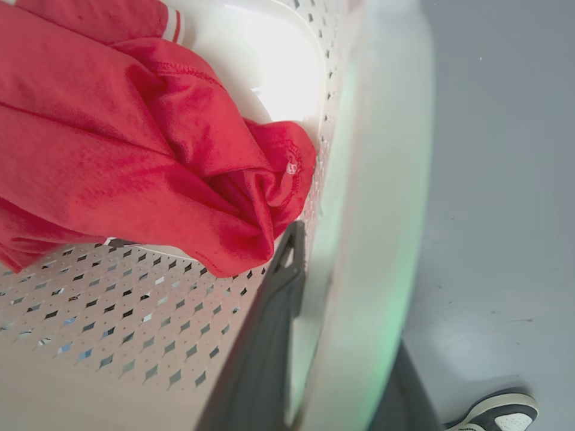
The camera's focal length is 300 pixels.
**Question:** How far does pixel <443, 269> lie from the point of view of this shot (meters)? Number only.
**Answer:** 0.484

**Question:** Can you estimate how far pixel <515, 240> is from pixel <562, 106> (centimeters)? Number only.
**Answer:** 20.9

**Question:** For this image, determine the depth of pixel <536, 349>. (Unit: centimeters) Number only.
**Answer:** 50.5

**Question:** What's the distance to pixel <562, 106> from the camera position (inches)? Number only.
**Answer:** 14.7

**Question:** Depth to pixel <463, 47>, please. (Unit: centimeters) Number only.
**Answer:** 37.0

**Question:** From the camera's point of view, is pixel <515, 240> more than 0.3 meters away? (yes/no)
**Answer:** yes

